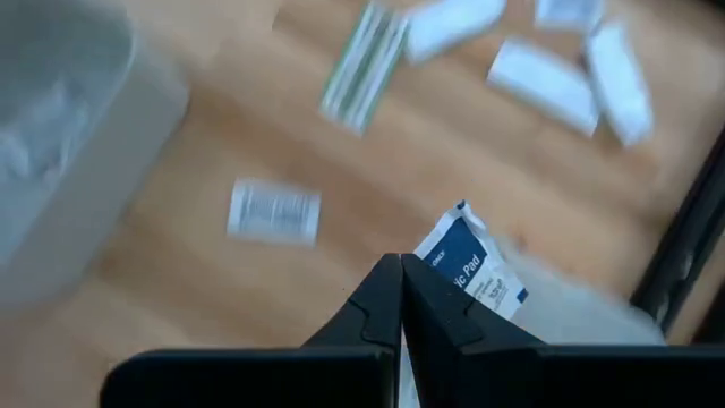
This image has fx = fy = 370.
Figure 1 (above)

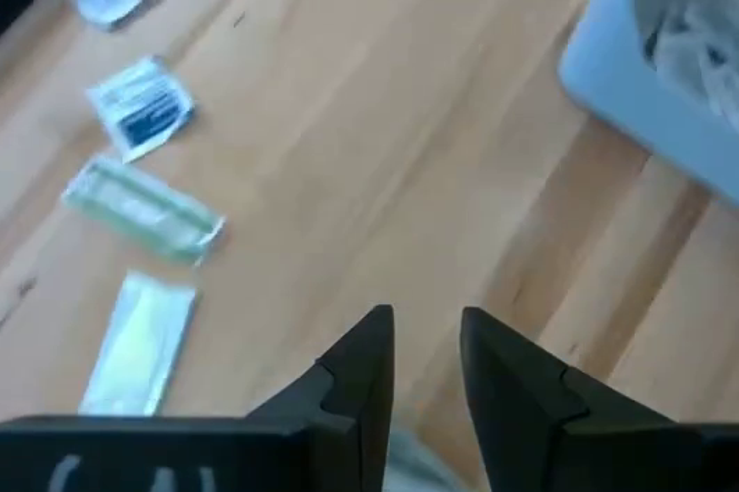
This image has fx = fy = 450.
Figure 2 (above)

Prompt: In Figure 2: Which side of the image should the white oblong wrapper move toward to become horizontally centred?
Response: Right

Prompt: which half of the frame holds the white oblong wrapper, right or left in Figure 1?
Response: Right

